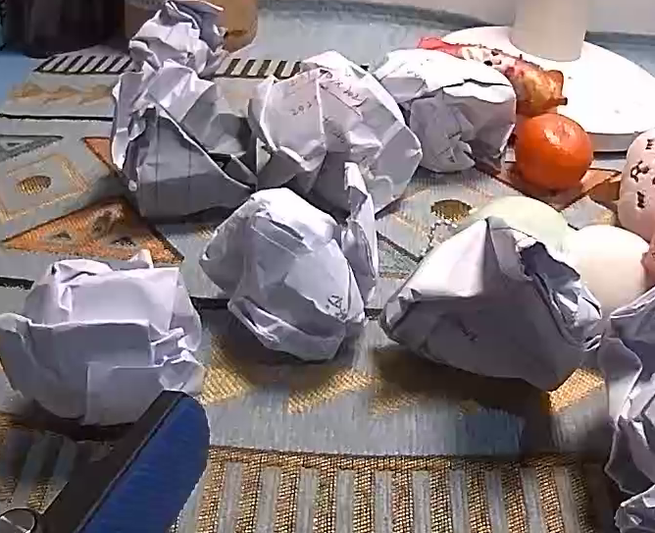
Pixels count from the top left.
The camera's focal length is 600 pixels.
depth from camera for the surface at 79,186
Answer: 10.6in
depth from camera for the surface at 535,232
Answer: 8.0in
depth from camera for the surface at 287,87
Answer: 9.2in
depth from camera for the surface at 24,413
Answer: 6.9in
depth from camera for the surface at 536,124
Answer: 10.4in
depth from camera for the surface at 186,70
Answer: 10.0in
